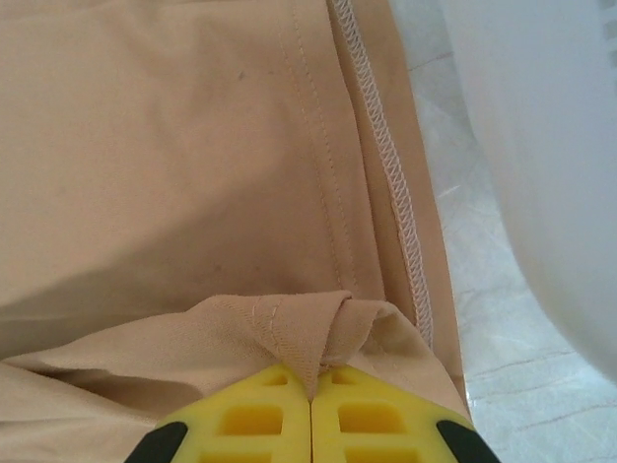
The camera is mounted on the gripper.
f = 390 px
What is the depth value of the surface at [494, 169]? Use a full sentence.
The surface at [494, 169] lies at roughly 0.140 m from the camera.
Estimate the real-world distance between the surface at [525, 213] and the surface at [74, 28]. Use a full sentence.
The Euclidean distance from the surface at [525, 213] to the surface at [74, 28] measures 0.179 m.
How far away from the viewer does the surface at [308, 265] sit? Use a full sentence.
The range from the camera to the surface at [308, 265] is 0.147 m.
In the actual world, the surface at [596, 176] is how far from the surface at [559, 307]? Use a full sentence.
Measured point to point, the surface at [596, 176] and the surface at [559, 307] are 0.049 m apart.
